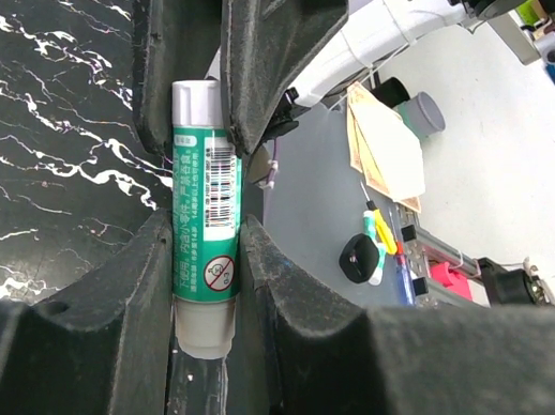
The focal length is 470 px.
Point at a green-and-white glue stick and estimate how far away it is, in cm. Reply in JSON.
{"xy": [206, 163], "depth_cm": 12.1}
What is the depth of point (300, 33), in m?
0.15
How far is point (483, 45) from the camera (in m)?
2.62
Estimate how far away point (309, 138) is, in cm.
82.0
